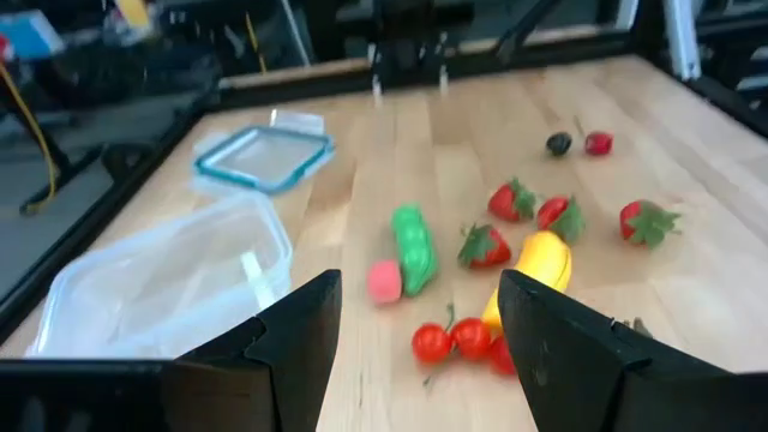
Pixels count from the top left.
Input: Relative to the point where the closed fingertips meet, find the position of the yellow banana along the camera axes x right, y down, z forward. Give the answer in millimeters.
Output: [97, 12, 158]
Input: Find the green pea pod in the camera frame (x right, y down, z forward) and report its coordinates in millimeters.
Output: [23, 26, 300]
